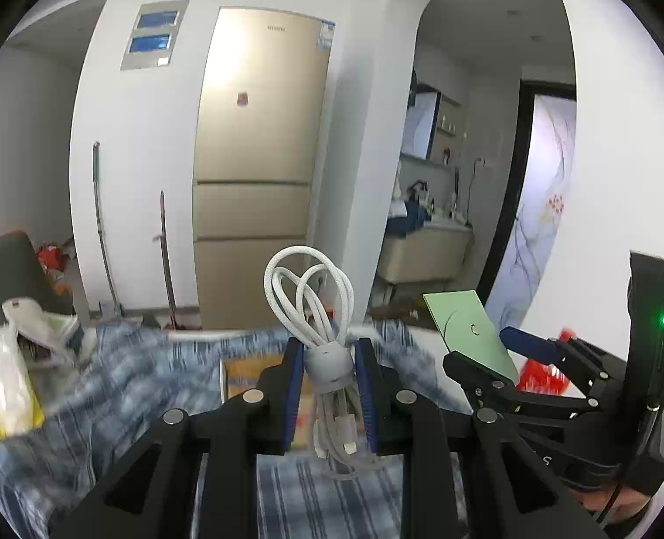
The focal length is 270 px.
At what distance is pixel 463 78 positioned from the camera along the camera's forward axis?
1685 millimetres

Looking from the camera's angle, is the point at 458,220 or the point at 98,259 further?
the point at 458,220

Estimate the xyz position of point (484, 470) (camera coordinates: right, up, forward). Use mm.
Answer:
(38, -50, 44)

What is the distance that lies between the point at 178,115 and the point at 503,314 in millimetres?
2604

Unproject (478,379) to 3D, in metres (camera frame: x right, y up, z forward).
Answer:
(0.095, -0.070, 0.143)

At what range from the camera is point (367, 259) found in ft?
5.08

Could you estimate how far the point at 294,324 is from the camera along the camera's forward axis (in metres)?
0.12

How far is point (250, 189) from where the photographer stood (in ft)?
3.46

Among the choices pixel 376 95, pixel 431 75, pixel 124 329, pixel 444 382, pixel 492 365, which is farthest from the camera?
pixel 431 75

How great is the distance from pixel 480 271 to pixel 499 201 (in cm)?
59.3

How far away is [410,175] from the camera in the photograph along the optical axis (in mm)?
1898

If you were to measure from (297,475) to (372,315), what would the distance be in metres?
1.82

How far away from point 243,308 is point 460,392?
3.533 ft

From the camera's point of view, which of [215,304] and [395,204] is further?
[395,204]

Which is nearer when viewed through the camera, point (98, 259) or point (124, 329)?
point (124, 329)

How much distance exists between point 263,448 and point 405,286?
2378 mm

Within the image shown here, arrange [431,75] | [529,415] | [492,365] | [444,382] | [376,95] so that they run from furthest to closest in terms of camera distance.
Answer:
[431,75], [376,95], [444,382], [492,365], [529,415]

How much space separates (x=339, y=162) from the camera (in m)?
1.47

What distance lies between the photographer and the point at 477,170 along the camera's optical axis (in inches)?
74.03

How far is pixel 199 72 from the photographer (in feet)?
3.52

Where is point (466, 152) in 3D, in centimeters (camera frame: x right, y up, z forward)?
(116.1, 101.9, 194.4)

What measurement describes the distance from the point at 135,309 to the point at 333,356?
77.08 inches

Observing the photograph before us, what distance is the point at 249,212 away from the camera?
1094 mm
